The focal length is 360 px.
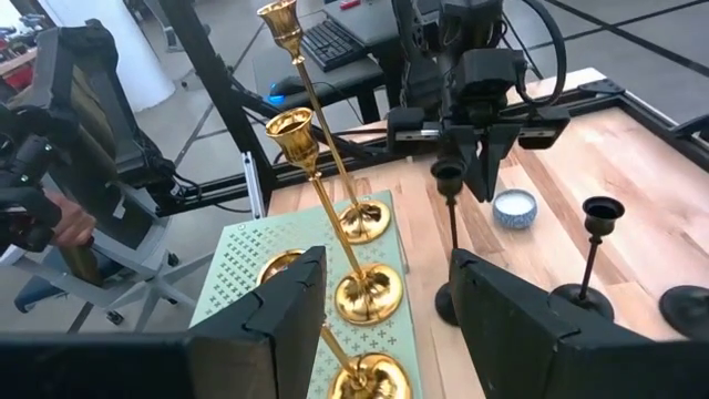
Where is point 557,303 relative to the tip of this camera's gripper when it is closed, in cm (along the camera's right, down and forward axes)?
(2.9, 0.1, -3.9)

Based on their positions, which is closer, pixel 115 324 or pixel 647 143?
pixel 647 143

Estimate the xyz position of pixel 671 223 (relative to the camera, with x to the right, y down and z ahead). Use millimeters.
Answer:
(427, 30, 478)

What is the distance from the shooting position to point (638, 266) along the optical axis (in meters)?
0.45

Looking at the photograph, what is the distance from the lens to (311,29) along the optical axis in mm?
1349

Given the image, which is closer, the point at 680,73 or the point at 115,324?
the point at 115,324

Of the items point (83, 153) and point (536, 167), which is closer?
point (536, 167)

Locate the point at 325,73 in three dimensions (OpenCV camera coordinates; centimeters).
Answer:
(-9.1, -37.9, 106.4)

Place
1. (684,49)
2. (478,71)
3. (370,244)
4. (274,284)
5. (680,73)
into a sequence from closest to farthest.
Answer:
(274,284), (478,71), (370,244), (680,73), (684,49)

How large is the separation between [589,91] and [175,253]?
2.10 meters

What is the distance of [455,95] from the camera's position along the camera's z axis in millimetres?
356

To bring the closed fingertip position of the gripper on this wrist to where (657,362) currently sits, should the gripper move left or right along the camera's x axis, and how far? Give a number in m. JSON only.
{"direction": "right", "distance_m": 0.024}

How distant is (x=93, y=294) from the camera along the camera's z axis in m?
1.27

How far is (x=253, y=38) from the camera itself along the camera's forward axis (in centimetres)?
432.7

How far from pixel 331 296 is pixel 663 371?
32.9 centimetres

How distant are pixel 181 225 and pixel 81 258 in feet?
3.65

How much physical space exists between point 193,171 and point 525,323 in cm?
308.2

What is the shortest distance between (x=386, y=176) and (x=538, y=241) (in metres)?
0.31

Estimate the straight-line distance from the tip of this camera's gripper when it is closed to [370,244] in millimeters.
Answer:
284

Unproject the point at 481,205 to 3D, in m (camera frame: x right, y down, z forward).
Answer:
(0.210, 0.007, 0.597)

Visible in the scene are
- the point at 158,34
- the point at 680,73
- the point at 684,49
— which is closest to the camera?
the point at 680,73

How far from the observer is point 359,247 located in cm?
39.2

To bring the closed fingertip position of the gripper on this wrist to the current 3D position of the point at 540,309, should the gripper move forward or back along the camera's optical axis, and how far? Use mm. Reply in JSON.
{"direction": "back", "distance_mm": 42}

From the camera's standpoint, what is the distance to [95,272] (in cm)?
123.9

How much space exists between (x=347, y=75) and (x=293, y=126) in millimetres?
848

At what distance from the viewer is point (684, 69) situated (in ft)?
6.99

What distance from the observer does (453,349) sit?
433 mm
